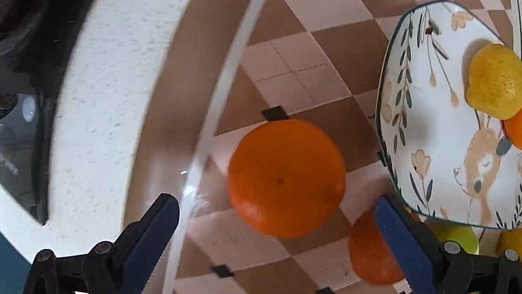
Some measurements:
### In a horizontally mirrored copy of this shot, the orange at (286, 173) sits on which side of the green apple, right or left?
right

### Splitting the picture with one vertical line so the green apple and the orange at (286, 173) land on different sides, which side gets the orange at (286, 173): right or left?
left

### Which of the green apple or the orange at (286, 173) leaves more empty space between itself and the bottom of the image?
the orange

### To tow the patterned oval plate at (453, 164) closer to the centre of the photo, which side of it should the rope be tied to, left or right?
left

